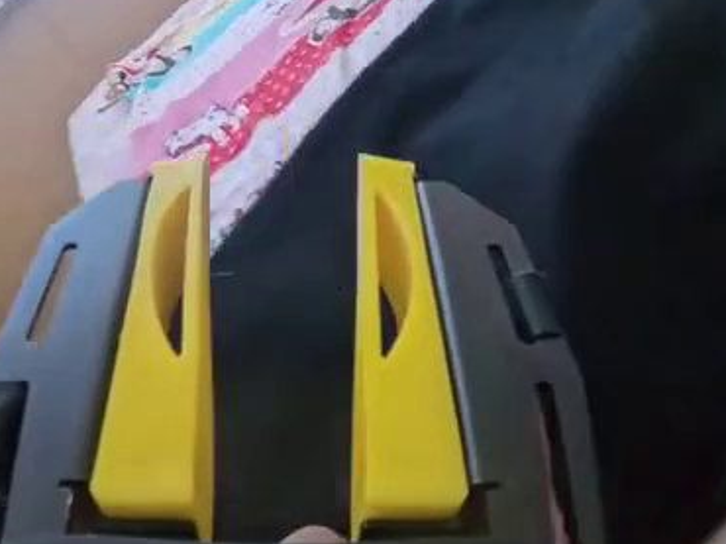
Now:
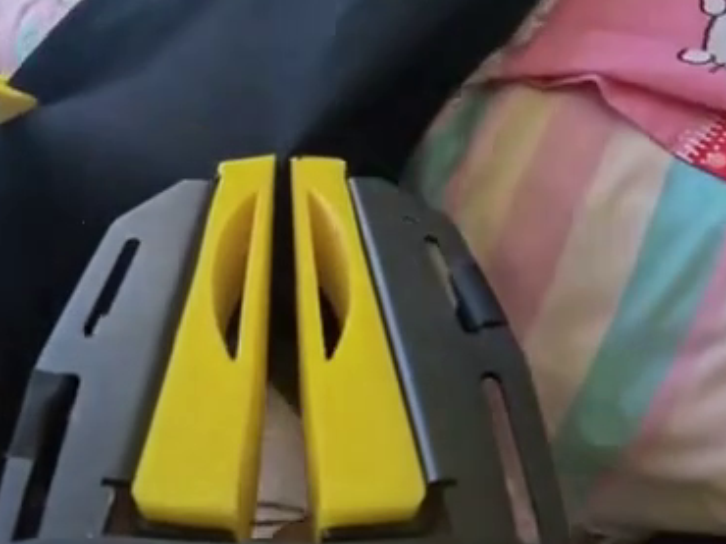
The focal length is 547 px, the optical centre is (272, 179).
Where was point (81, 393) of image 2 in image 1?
on the gripper
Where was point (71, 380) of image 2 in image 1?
on the gripper
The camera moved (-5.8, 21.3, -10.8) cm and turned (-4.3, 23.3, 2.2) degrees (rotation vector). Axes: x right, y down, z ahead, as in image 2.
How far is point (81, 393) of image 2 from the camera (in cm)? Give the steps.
In image 1: it moves with the camera, so can't triangulate
Depth ≈ 7.0 cm
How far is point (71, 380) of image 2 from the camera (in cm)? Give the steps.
In image 1: it moves with the camera, so can't triangulate
Depth ≈ 7.3 cm
